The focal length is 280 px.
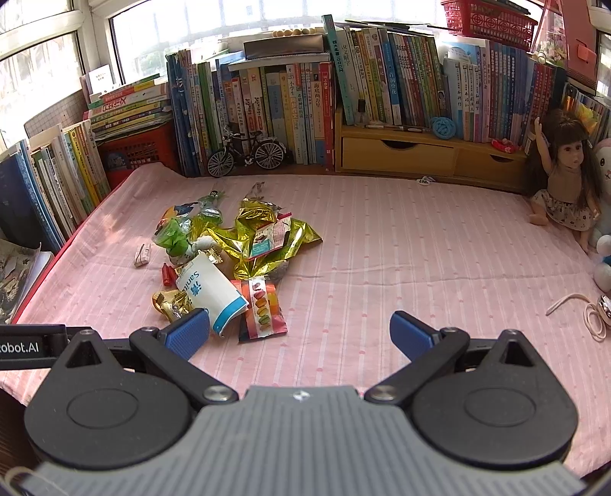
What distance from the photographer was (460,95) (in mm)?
442

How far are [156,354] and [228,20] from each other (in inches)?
34.86

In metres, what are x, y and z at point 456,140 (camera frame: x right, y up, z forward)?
(0.315, 0.211, 0.497)

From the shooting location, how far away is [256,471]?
1.38 inches

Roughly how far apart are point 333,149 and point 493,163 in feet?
1.170

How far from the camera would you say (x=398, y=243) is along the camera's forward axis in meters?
0.411

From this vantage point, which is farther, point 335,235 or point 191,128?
point 191,128

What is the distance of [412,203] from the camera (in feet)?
1.595

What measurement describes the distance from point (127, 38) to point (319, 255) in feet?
3.116

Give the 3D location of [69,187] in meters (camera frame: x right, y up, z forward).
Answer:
(-0.528, 0.126, 0.477)

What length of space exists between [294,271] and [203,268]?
0.396 feet

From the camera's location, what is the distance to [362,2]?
21.28 inches

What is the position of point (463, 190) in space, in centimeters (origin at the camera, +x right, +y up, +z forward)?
(33.0, 10.9, 51.3)

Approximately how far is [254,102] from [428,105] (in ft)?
1.209

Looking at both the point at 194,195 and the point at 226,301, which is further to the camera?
the point at 194,195

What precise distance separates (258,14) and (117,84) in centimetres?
50.2

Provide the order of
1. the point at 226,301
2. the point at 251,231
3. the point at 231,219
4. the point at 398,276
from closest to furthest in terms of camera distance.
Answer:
the point at 226,301 < the point at 398,276 < the point at 251,231 < the point at 231,219

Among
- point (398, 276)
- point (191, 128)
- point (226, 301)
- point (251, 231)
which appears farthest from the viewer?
point (191, 128)

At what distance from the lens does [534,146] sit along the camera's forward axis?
427 mm

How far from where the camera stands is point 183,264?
1.302 feet

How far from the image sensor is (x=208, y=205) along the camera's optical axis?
1.489ft

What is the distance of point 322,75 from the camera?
1.521 ft

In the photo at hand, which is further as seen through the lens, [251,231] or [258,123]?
[258,123]
